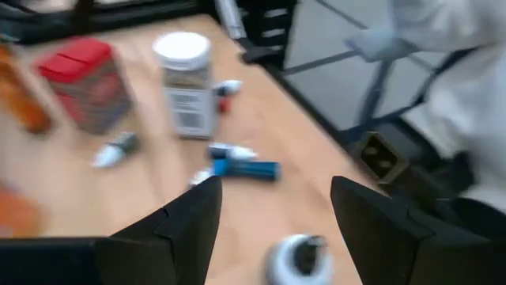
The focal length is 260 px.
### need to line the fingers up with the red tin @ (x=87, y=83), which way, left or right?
Left

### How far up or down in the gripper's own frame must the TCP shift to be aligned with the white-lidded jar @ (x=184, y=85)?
0.03 metres up

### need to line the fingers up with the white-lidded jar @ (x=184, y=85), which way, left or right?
Left

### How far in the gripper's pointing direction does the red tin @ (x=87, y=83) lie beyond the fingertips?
0.16 metres

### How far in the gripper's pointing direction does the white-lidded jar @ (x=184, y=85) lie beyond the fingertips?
0.14 metres

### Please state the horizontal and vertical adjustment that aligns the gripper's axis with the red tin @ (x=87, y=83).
0.17 metres left and 0.03 metres up

